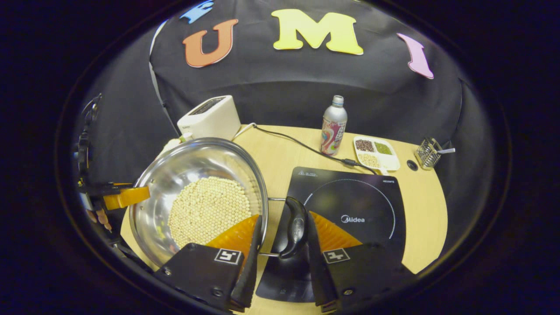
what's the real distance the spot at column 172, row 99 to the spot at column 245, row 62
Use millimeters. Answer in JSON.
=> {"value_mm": 501}
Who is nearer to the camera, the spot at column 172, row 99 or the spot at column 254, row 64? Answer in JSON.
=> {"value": "spot at column 254, row 64"}
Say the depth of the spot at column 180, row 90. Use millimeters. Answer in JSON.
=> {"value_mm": 528}
